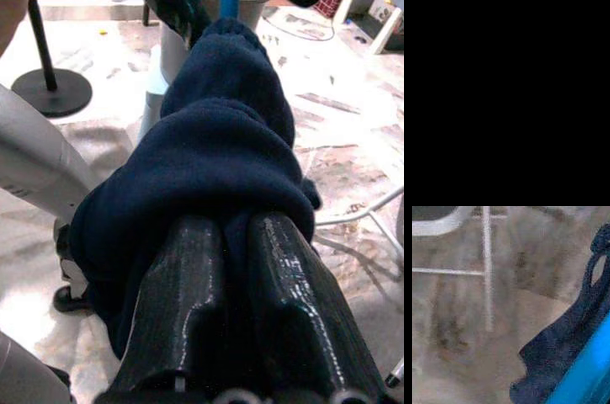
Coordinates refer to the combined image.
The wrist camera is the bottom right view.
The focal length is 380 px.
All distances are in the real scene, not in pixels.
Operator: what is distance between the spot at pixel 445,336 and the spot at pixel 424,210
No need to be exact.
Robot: My estimate is 16 inches.
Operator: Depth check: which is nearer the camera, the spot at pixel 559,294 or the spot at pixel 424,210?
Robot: The spot at pixel 424,210, by the look of it.
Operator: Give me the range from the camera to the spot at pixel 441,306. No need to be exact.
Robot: I'd say 52 inches.
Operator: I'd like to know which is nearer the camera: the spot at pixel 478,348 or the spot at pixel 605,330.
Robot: The spot at pixel 605,330 sits closer.
